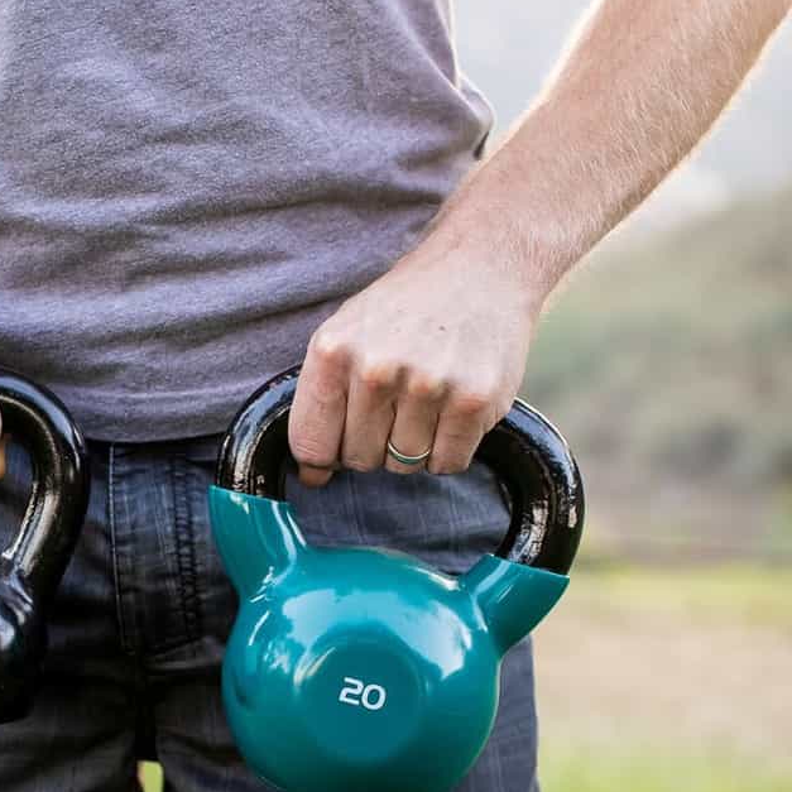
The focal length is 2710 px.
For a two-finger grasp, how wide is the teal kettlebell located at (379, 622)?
around 0.17 m
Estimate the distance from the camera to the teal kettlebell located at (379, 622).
around 1.28 m
